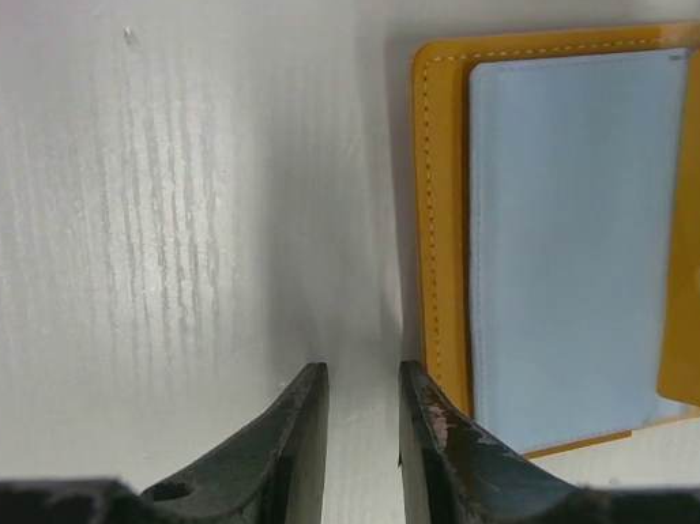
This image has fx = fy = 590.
The card holder at pixel (x=440, y=217) sideways from the fingers: how far? -> It comes to 0.019 meters to the right.
Looking at this photo, what's the depth of the card holder at pixel (x=440, y=217)? -> It's 0.138 meters away.
